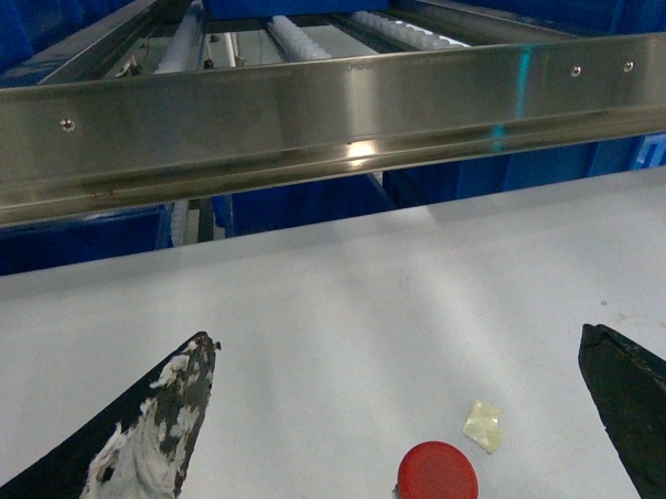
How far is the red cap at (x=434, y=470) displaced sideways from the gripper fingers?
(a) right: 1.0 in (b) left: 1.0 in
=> a
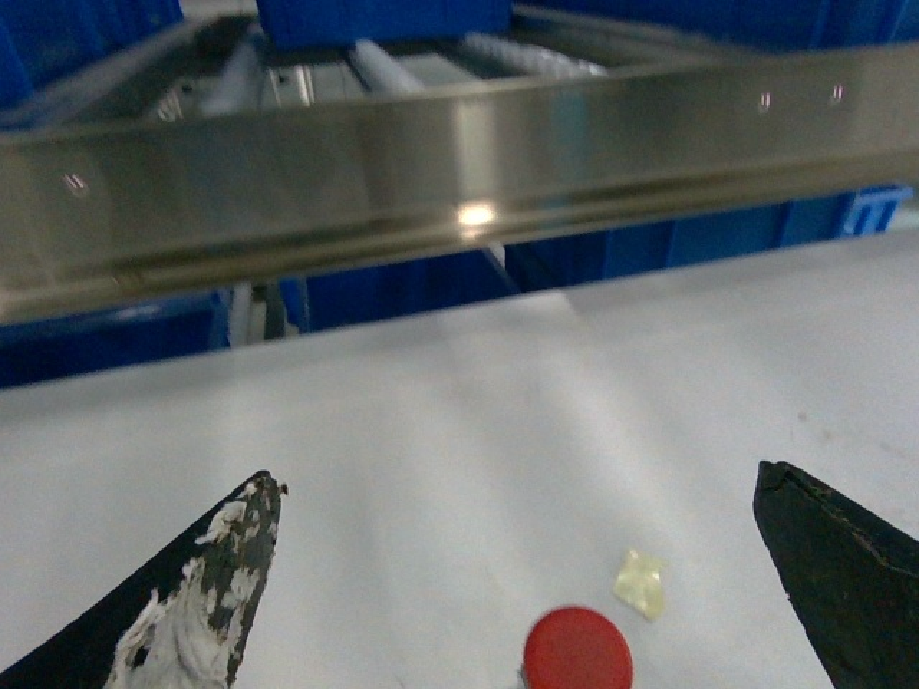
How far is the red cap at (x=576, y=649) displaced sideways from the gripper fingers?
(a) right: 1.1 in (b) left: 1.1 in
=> a
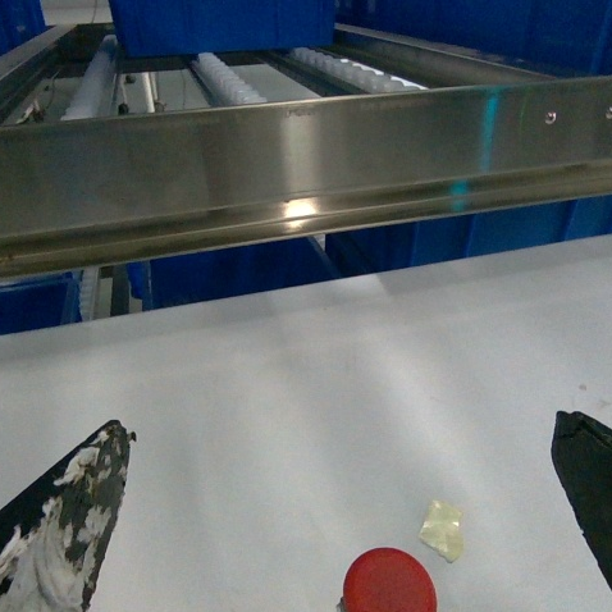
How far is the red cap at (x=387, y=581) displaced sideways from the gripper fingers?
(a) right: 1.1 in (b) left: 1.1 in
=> a
